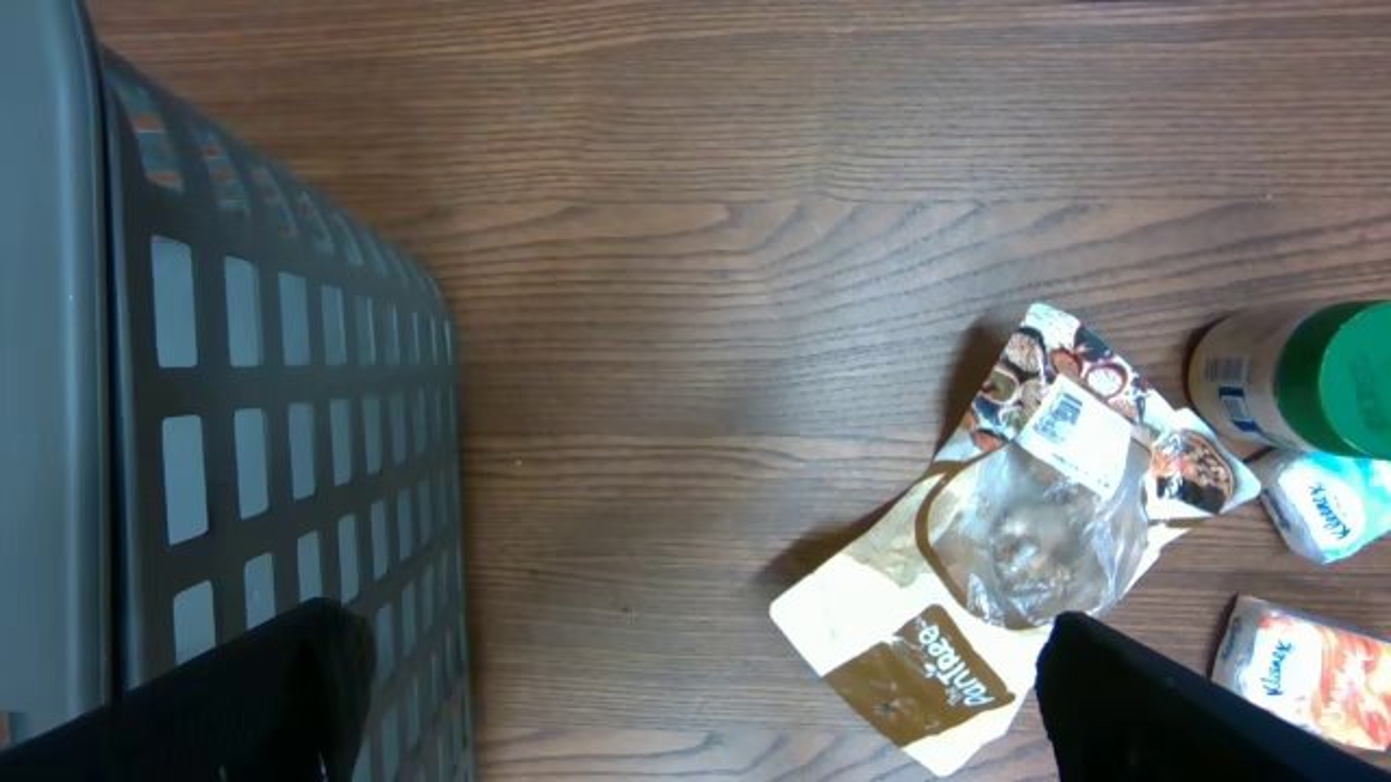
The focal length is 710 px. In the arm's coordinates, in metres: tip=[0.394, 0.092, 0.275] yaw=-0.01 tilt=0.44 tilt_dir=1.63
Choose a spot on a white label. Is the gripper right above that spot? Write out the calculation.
White label: pixel (1074, 435)
Spot straight below the gripper: (714, 449)
Gap right in the picture: about 0.165 m
Gap up in the picture: about 0.013 m
Picture right, in the arm's axes = (cos(yaw), sin(yaw)) = (cos(-0.01), sin(-0.01)) = (1.000, -0.010)
Picture up, in the arm's axes = (-sin(yaw), cos(yaw)) = (0.010, 1.000)
Move = gap right * picture right + gap up * picture up = 0.165 * (1.000, -0.010) + 0.013 * (0.010, 1.000) = (0.165, 0.011) m
Goal = tip + move = (0.394, 0.092) + (0.165, 0.011) = (0.559, 0.103) m
Distance to move = sqrt(0.165^2 + 0.011^2) = 0.165 m
Lined up (within 0.02 m)? 0.165 >= 0.02, so no
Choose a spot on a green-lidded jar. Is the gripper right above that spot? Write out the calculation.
Green-lidded jar: pixel (1292, 361)
Spot straight below the gripper: (714, 449)
Gap right in the picture: about 0.243 m
Gap up in the picture: about 0.046 m
Picture right, in the arm's axes = (cos(yaw), sin(yaw)) = (cos(-0.01), sin(-0.01)) = (1.000, -0.010)
Picture up, in the arm's axes = (-sin(yaw), cos(yaw)) = (0.010, 1.000)
Move = gap right * picture right + gap up * picture up = 0.243 * (1.000, -0.010) + 0.046 * (0.010, 1.000) = (0.243, 0.044) m
Goal = tip + move = (0.394, 0.092) + (0.243, 0.044) = (0.637, 0.136) m
Distance to move = sqrt(0.243^2 + 0.044^2) = 0.247 m
Lined up (within 0.02 m)? 0.247 >= 0.02, so no
